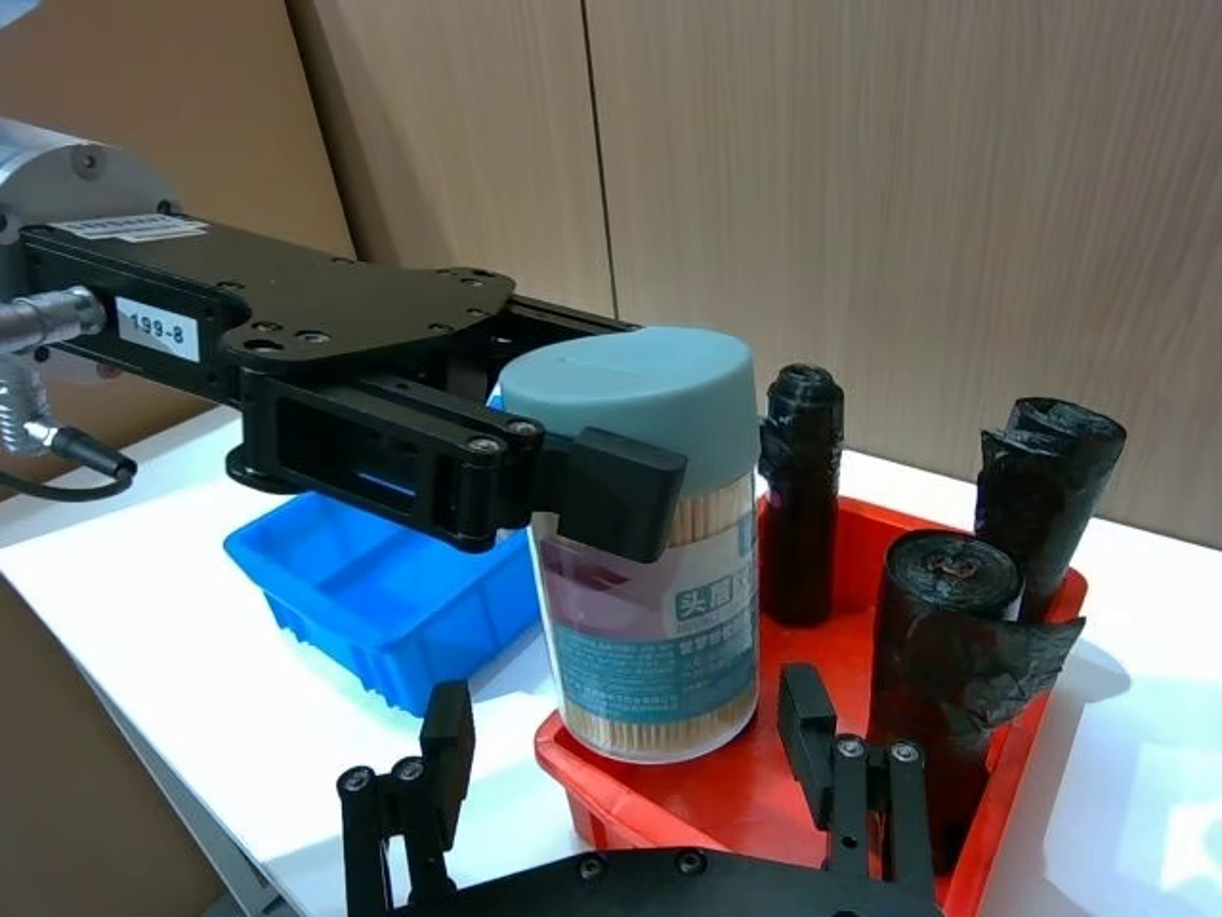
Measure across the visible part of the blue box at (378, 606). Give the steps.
Real span ≈ 16.0 cm
Endpoints: (258, 585), (519, 632)
Span in the image = sqrt((519 - 258)^2 + (632 - 585)^2) = 265 px
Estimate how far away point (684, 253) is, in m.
0.653
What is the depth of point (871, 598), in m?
0.465
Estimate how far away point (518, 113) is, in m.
0.695
